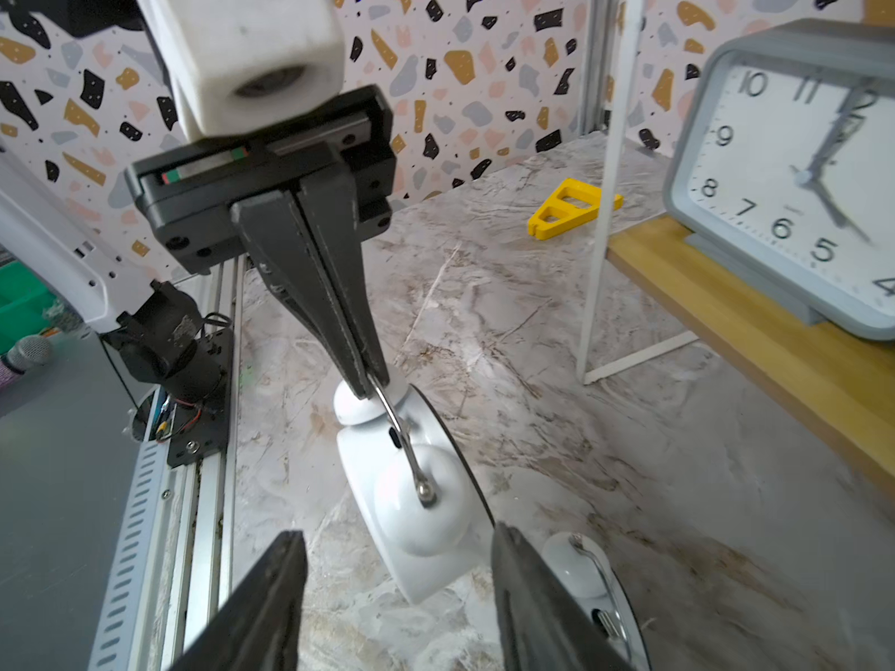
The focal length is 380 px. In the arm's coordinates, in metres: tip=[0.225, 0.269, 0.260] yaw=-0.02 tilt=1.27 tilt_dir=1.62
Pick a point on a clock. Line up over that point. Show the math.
Clock: at (804, 183)
Where the gripper would land: below the picture
Gap right in the picture ≈ 0.207 m
Gap up in the picture ≈ 0.157 m
Picture right, in the arm's axes = (cos(yaw), sin(yaw)) = (cos(-0.02), sin(-0.02)) = (1.000, -0.020)
Picture up, in the arm's axes = (-sin(yaw), cos(yaw)) = (0.020, 1.000)
Move = gap right × picture right + gap up × picture up = 0.207 × (1.000, -0.020) + 0.157 × (0.020, 1.000) = (0.210, 0.153) m
Goal = tip + move = (0.225, 0.269) + (0.210, 0.153) = (0.435, 0.422) m
Distance to move = √(0.210² + 0.153²) = 0.260 m
Already lined up (within 0.02 m)? 0.260 ≥ 0.02, so no
